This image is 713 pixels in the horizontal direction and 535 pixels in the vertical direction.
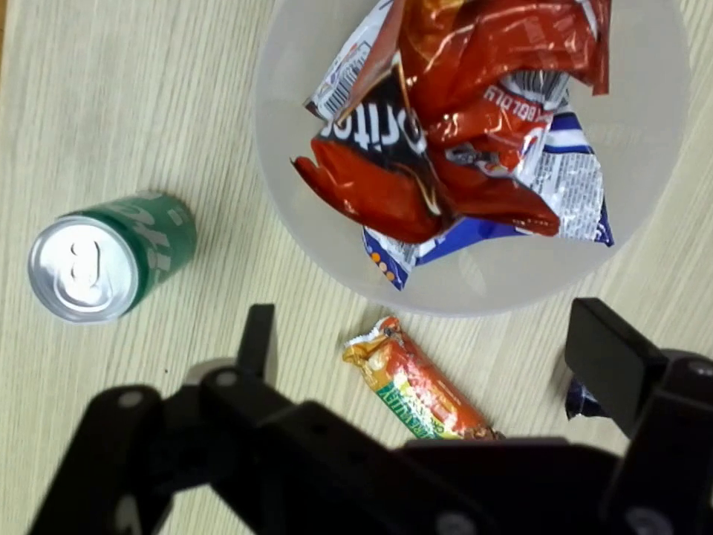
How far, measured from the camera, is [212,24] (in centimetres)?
31.8

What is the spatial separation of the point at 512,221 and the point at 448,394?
0.190 m

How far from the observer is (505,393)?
0.388m

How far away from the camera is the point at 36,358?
0.372 meters

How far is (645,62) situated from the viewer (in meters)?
0.262

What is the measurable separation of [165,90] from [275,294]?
14.7 cm

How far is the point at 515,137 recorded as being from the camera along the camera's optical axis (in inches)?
8.69

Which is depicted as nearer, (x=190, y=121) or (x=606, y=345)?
(x=606, y=345)

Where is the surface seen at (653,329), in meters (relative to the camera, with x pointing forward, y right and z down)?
(0.378, 0.198, 0.041)

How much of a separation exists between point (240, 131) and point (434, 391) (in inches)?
8.21

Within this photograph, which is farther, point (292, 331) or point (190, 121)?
point (292, 331)

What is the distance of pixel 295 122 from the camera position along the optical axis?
29.5cm

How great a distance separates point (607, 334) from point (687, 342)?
29.0 cm

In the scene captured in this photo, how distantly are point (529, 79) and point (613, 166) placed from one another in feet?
0.341

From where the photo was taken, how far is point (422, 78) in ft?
0.646

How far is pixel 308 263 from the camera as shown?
359 millimetres

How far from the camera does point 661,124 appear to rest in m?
0.264

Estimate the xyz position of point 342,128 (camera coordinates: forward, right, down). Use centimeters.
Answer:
(21.2, -0.6, -5.5)

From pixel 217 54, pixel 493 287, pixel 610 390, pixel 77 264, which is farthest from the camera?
pixel 217 54

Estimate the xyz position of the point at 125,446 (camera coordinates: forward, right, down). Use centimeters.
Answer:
(9.0, -3.9, 3.0)

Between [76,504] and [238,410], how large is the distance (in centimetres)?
3.0

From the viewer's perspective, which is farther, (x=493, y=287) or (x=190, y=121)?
(x=190, y=121)

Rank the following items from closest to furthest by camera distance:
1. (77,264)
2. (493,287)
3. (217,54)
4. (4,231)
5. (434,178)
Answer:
(434,178), (77,264), (493,287), (217,54), (4,231)
